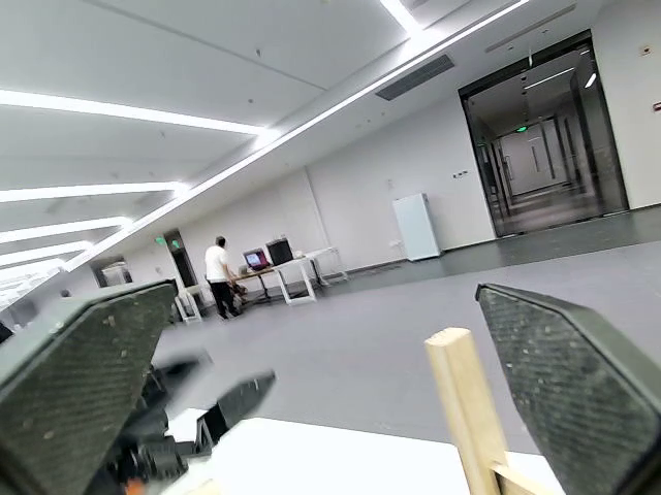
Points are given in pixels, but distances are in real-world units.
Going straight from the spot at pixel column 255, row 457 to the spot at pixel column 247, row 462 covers 15 mm.
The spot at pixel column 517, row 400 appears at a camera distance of 80 mm.
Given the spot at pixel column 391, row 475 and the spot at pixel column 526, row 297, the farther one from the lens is the spot at pixel column 391, row 475.
